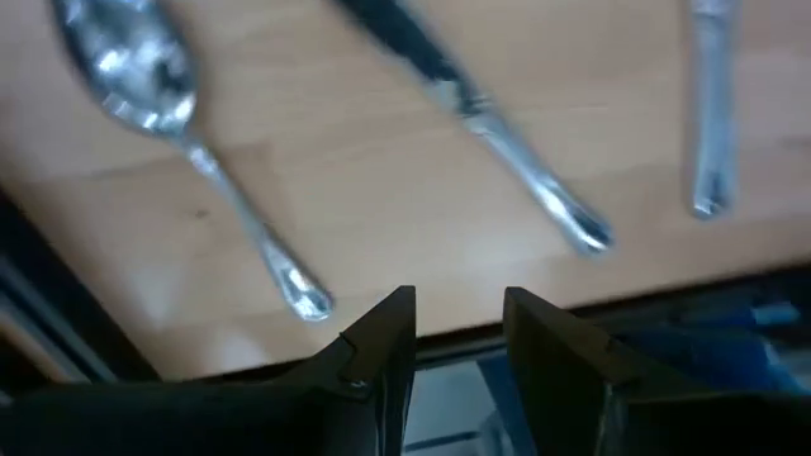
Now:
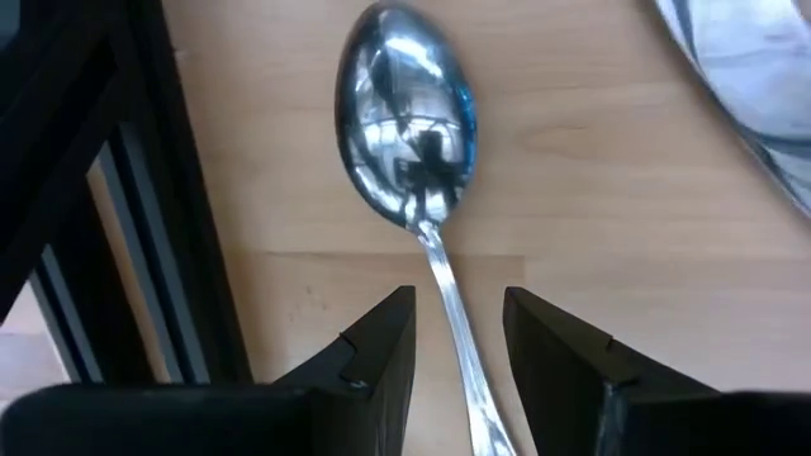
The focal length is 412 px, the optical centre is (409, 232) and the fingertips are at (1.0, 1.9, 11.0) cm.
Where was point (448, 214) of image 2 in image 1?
[188, 120]
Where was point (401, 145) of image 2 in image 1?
[136, 66]
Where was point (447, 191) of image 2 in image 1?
[184, 102]
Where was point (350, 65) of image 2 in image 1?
[61, 1]
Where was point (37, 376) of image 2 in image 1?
out of view
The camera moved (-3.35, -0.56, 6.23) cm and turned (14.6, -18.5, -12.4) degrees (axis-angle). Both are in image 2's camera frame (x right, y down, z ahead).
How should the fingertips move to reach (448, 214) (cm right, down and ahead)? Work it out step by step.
Match in image 1: (188, 120)
Lens distortion: small
Corrected for the turn = (188, 120) rotated by (-14.6, 18.5, 12.4) degrees = (357, 208)
Shift in x = 357 - 448 = -91 px
Pixels from centre = 357 - 409 = -52 px
Depth = (focal length * move right - pixels from centre * move ahead) / shift = (412 * (-3.35) - (-52) * 6.23) / (-91) = (-1380.2 - (-323.96)) / (-91) = -1056.24 / (-91) = 11.6 cm
Right of the camera = (x - centre x) * depth / focal length = (448 - 409) * 11.6 / 412 = 1.1 cm
Down from the camera = (y - centre y) * depth / focal length = (214 - 232) * 11.6 / 412 = -0.5 cm
Offset = (right, down, depth) - fingertips = (1.1, -0.5, 11.6) - (1.0, 1.9, 11.0) = (0.1, -2.4, 0.6) cm
Would closing now pinch that exact spot? no
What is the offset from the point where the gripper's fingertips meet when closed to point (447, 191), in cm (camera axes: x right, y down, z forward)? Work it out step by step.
Match in image 1: (184, 102)
Lens distortion: small
Corrected for the turn = (184, 102) rotated by (-14.6, 18.5, 12.4) degrees = (359, 193)
Shift in x = 359 - 447 = -88 px
Pixels from centre = 359 - 409 = -50 px
Depth = (focal length * move right - pixels from centre * move ahead) / shift = (412 * (-3.35) - (-50) * 6.23) / (-88) = (-1380.2 - (-311.5)) / (-88) = -1068.7 / (-88) = 12.1 cm
Right of the camera = (x - centre x) * depth / focal length = (447 - 409) * 12.1 / 412 = 1.1 cm
Down from the camera = (y - centre y) * depth / focal length = (191 - 232) * 12.1 / 412 = -1.2 cm
Offset = (right, down, depth) - fingertips = (1.1, -1.2, 12.1) - (1.0, 1.9, 11.0) = (0.1, -3.1, 1.1) cm
Would closing now pinch that exact spot? no
